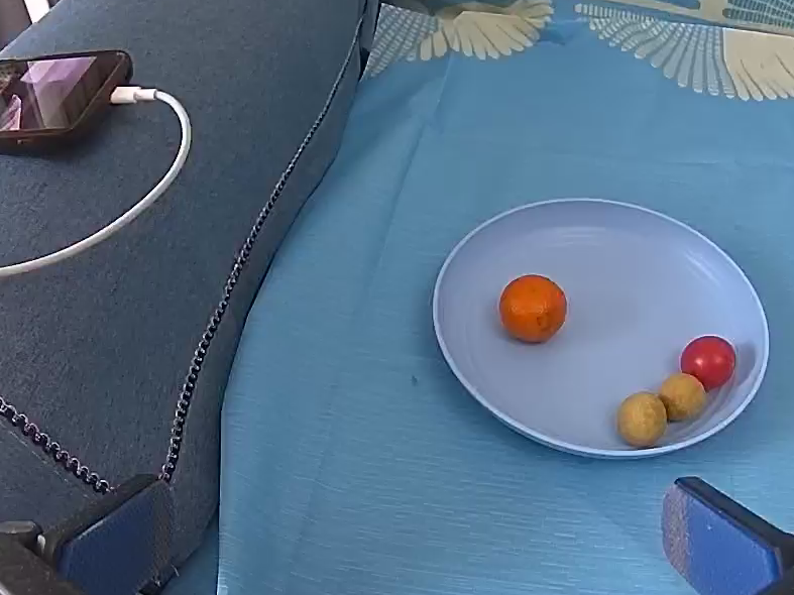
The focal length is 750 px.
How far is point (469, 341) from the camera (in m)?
0.426
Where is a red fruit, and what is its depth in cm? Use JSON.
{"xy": [707, 360], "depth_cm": 39.7}
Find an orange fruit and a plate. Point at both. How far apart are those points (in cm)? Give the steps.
Orange fruit: pixel (533, 310), depth: about 41.7 cm
Plate: pixel (475, 355), depth: about 42.0 cm
Gap across the image: about 4.1 cm
Depth gap = 42.0 - 41.7 = 0.3 cm
Total distance = sqrt(gap across the image^2 + depth gap^2) = sqrt(4.1^2 + 0.3^2) = 4.1 cm
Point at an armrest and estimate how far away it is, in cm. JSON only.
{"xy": [96, 262], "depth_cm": 31.2}
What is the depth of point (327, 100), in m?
0.568
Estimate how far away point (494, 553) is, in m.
0.348
